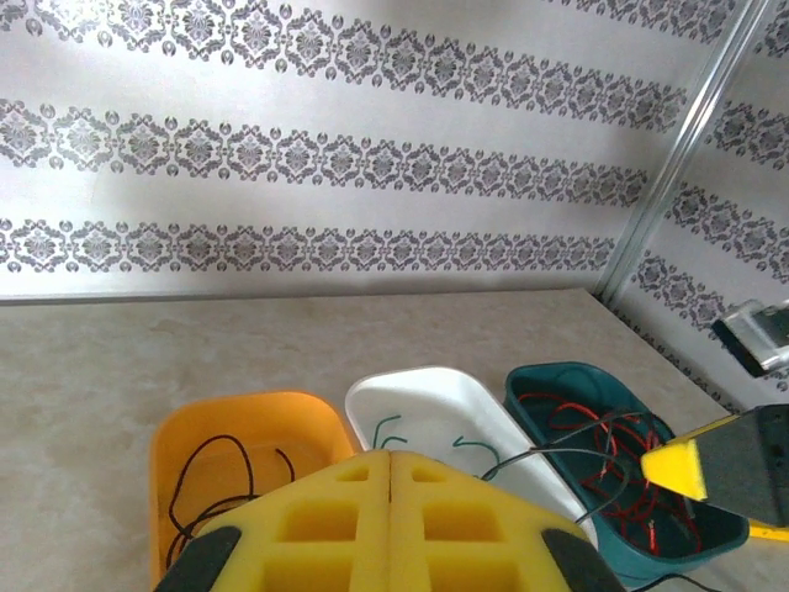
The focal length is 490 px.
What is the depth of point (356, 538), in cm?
6.2
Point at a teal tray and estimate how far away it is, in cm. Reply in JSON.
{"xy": [568, 370], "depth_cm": 59.8}
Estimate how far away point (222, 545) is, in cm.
6.0
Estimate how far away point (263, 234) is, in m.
0.665
